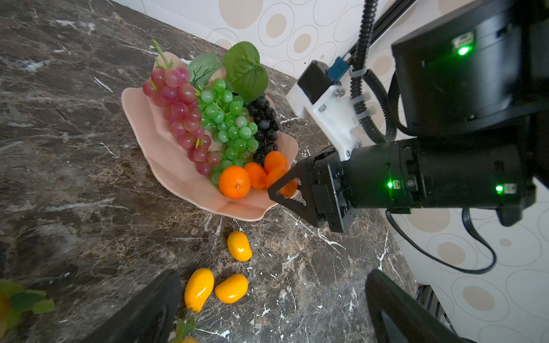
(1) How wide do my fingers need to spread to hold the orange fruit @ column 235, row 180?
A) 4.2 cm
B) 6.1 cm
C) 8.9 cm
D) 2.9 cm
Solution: A
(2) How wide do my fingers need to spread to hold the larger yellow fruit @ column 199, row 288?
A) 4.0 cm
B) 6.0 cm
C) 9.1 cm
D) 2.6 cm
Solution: D
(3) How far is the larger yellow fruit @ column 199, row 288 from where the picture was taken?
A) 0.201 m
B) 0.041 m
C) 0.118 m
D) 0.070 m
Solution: A
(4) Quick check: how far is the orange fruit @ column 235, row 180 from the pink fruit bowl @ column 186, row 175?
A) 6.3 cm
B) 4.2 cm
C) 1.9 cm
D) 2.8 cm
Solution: A
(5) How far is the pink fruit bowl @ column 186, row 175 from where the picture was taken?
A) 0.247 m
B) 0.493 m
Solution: A
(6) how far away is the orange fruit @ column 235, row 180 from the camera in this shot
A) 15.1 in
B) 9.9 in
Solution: B
